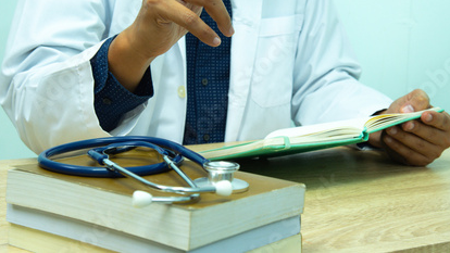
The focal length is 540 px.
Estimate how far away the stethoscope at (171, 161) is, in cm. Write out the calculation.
Edges: (39, 166), (239, 166)
Physical span: about 17.3 cm
Span in pixels = 239 - 39 = 200 px
Distance = focal length * physical span / span in pixels = 540 * 17.3 / 200 = 46.7 cm
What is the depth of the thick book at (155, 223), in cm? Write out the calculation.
Edges: (6, 206), (301, 217)
Physical span: about 24.0 cm
Span in pixels = sqrt((301 - 6)^2 + (217 - 206)^2) = 295 px
Distance = focal length * physical span / span in pixels = 540 * 24.0 / 295 = 43.9 cm
